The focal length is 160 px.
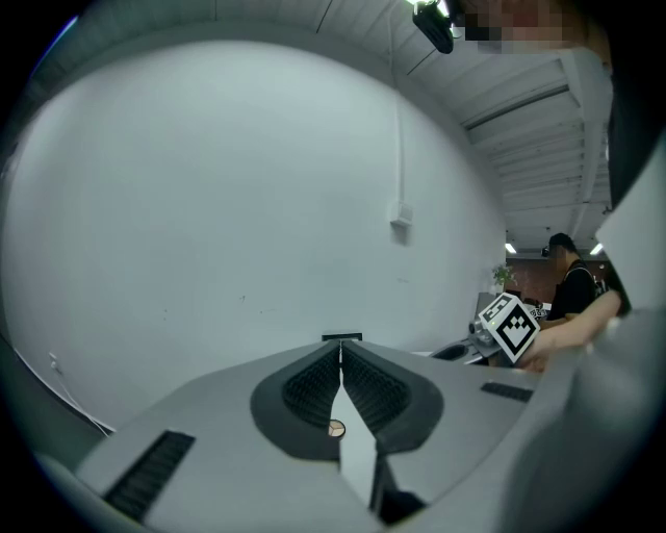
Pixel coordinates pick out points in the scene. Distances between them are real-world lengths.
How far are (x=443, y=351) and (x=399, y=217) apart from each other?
1.531ft

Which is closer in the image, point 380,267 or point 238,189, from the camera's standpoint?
point 238,189

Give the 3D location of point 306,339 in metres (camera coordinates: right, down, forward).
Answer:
(-0.093, 0.244, 0.480)

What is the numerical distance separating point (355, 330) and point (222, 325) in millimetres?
439

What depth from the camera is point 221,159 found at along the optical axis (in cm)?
35.9

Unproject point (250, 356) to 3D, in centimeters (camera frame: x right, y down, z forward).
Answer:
(-26.1, 28.3, 41.1)

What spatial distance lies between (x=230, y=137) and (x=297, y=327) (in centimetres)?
64.5

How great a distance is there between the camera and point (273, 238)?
1.431 ft

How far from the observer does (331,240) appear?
504 mm

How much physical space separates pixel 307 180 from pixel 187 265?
44.0cm

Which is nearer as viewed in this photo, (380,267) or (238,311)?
(238,311)

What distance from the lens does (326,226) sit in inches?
19.50

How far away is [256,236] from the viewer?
0.418 m

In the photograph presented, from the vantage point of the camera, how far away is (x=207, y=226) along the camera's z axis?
1.189ft

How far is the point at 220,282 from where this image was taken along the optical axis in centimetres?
38.2

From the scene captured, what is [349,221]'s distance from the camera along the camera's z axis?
525 mm

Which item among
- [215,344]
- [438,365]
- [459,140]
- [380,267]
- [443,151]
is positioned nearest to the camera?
[438,365]
